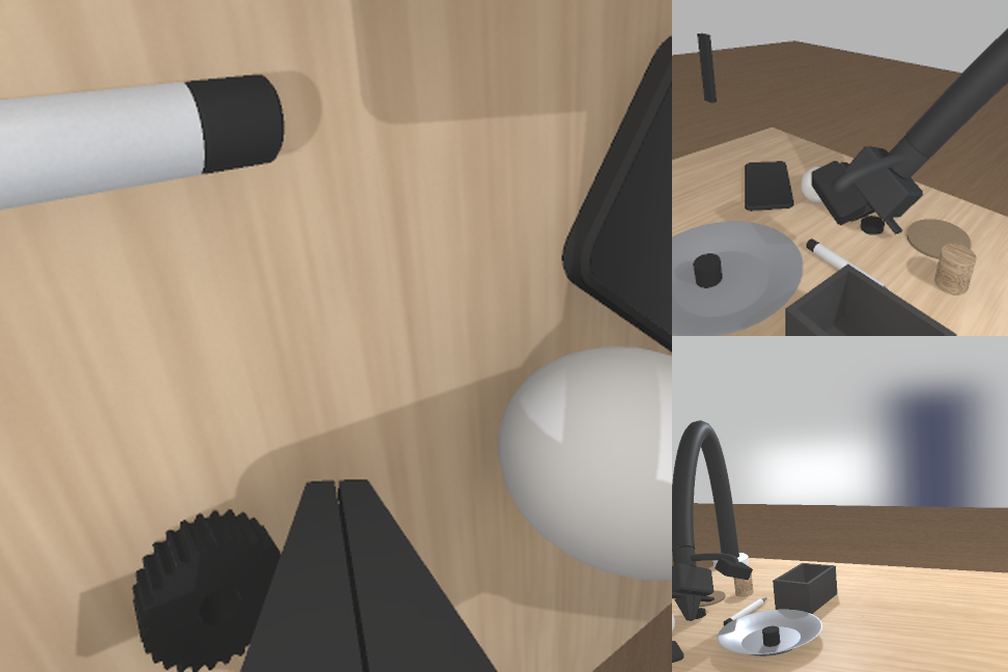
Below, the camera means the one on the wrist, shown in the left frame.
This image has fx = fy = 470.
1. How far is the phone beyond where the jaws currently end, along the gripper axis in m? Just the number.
0.065
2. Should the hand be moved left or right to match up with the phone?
right
